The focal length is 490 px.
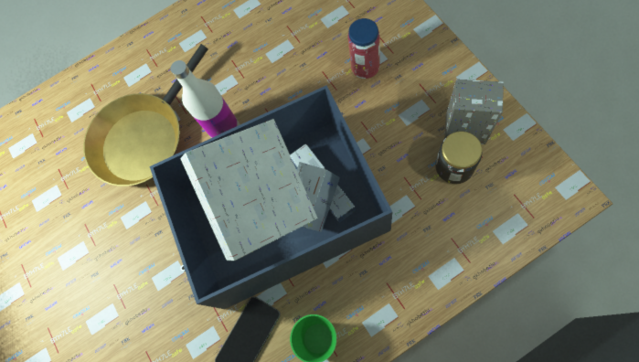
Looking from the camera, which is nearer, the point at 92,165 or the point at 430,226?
the point at 430,226

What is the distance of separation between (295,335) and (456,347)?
0.886 metres

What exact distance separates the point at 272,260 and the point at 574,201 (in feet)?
2.179

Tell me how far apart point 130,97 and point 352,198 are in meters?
0.606

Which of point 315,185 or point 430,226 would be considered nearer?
point 315,185

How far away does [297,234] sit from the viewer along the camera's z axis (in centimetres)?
108.7

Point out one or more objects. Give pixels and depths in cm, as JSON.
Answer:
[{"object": "jar", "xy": [364, 47], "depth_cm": 106.0}, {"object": "phone", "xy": [247, 337], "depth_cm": 102.7}, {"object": "pan", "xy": [133, 134], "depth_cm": 121.4}]

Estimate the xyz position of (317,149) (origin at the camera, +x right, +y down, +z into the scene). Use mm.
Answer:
(-4, -74, 1144)

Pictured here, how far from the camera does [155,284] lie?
3.590 feet

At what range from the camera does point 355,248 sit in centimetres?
106.5

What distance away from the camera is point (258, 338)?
102.4cm

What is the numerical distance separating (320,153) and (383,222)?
0.266 m

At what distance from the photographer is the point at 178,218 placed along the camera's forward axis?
100.8 cm

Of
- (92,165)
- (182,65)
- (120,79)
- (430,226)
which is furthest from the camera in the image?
(120,79)

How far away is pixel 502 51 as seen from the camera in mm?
1960

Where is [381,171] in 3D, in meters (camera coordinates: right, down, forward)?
(0.143, -0.022, 1.111)

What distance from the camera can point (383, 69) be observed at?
3.905 feet

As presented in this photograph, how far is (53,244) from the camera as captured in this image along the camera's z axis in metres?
1.154
